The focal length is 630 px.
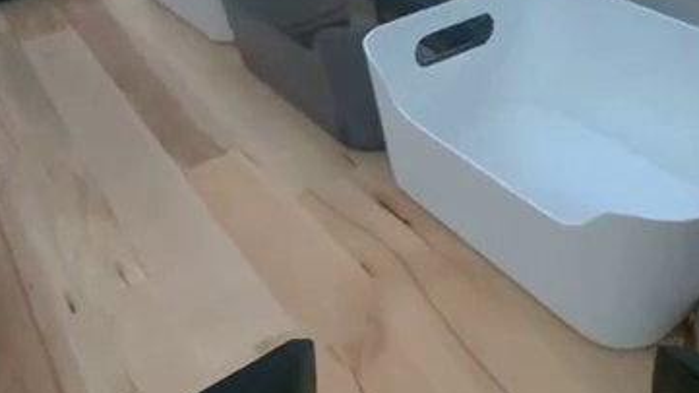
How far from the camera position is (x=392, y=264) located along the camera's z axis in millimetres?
313

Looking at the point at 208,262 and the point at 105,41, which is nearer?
the point at 208,262

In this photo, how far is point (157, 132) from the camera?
17.22 inches

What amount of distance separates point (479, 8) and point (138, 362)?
10.08 inches

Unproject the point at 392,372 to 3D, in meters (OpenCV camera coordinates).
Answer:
(0.018, 0.075, 0.262)

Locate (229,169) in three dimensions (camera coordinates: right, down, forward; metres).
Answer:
(-0.070, -0.015, 0.394)

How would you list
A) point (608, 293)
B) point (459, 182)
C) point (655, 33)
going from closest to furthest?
1. point (608, 293)
2. point (459, 182)
3. point (655, 33)

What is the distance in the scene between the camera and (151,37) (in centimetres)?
55.7

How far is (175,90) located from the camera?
48.2 centimetres

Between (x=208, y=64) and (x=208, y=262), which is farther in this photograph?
(x=208, y=64)

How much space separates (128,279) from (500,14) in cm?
25.0

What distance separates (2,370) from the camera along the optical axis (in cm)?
29.0

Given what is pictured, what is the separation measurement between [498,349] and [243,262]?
13.8 centimetres

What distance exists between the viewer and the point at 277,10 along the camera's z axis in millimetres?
523

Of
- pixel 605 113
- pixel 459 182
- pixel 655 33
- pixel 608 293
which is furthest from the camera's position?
pixel 605 113

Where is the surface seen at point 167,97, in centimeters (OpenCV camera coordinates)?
(-12.6, -6.8, 47.3)

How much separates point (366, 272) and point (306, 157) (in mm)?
108

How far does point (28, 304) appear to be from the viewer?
322mm

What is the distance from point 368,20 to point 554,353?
362mm

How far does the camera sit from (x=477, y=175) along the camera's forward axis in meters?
0.27

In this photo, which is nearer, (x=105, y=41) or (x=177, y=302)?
(x=177, y=302)

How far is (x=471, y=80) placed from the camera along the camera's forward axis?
380mm

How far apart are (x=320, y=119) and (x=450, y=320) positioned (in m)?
0.18
